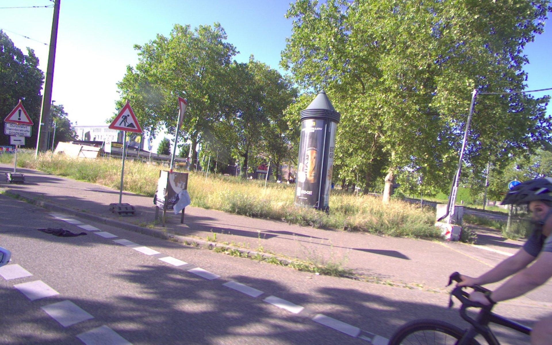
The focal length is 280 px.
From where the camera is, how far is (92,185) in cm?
1267

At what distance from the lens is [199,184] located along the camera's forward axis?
40.3 ft

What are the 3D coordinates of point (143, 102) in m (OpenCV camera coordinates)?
(-13.01, -7.28, 27.50)

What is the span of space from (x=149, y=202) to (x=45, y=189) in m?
3.90

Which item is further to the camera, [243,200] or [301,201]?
[301,201]

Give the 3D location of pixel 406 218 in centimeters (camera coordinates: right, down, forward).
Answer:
(551, 158, 1214)

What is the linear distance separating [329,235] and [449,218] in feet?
27.6

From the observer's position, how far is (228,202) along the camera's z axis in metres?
9.81

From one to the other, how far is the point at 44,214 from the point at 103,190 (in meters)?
4.93

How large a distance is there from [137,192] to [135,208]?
10.7 feet

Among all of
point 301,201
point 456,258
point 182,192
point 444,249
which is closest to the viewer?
point 182,192

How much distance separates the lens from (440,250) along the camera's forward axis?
30.0 ft

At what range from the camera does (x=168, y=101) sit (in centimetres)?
3245

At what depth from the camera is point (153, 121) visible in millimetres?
32497

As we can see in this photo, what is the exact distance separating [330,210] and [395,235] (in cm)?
317

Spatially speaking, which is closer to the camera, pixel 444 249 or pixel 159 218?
pixel 159 218

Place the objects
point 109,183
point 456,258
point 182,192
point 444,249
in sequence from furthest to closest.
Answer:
point 109,183 → point 444,249 → point 456,258 → point 182,192

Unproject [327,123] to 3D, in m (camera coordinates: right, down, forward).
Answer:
(2.03, -2.23, 11.56)

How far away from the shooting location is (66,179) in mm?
13822

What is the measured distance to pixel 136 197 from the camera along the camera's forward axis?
35.4 feet

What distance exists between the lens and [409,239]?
1052 centimetres

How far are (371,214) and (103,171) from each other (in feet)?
39.9
